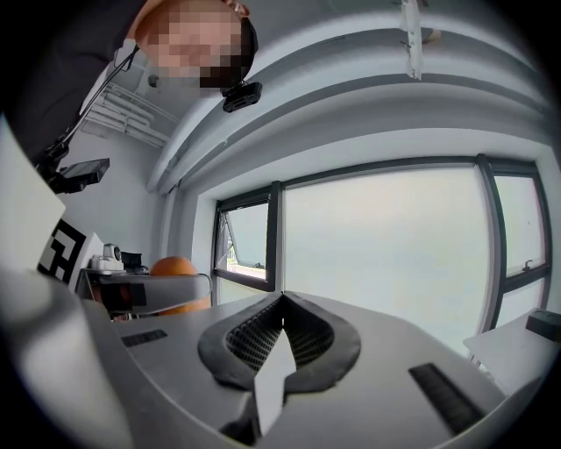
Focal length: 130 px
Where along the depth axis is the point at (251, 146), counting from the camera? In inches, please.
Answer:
approx. 37.1 inches
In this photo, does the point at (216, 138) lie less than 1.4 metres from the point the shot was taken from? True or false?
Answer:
true
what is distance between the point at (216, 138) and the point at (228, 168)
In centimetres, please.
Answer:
approx. 31.6 centimetres
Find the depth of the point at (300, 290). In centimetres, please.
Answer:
approx. 94.1 centimetres
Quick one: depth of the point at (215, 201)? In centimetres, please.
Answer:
approx. 149.1 centimetres
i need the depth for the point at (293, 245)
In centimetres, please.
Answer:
approx. 102.1 centimetres
